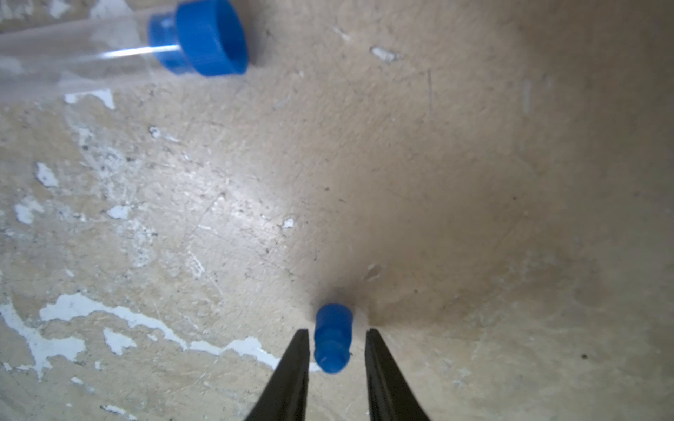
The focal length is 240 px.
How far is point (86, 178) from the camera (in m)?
0.09
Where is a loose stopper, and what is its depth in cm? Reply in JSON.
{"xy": [332, 339], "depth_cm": 9.1}
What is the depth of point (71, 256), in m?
0.10
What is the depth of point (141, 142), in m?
0.08
